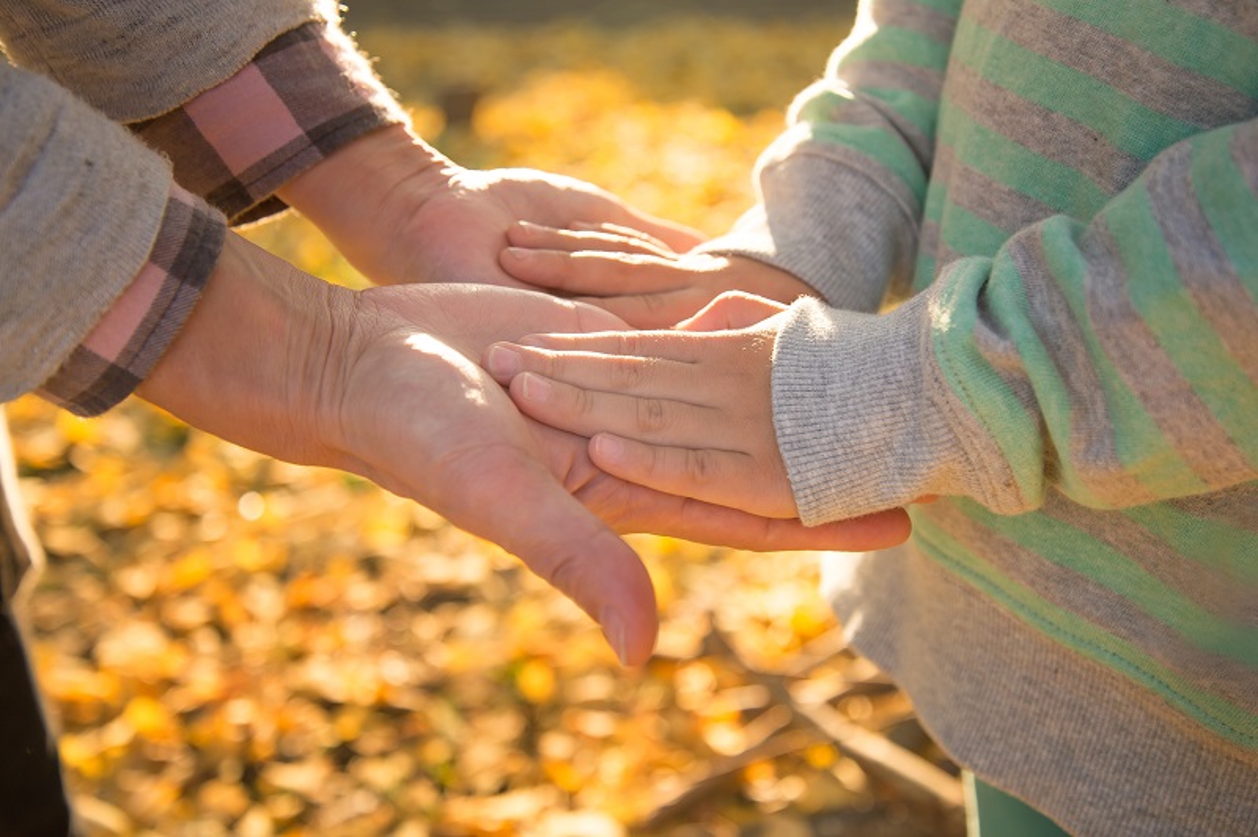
The gray sweater cuff at [862, 411] lies at roughly 521 mm from the camera.
The surface at [637, 480] lies at roughly 551 mm from the camera.
The plaid shirt cuff at [274, 120] lies at roughly 625 mm from the camera.
The surface at [486, 260] lies at roughly 653 mm from the camera.
The surface at [376, 408] lies at roughly 530 mm from the camera.
The surface at [563, 707] lies at roughly 856 mm from the camera.
The plaid shirt cuff at [274, 120] lies at a distance from the surface at [563, 707] of about 340 mm.
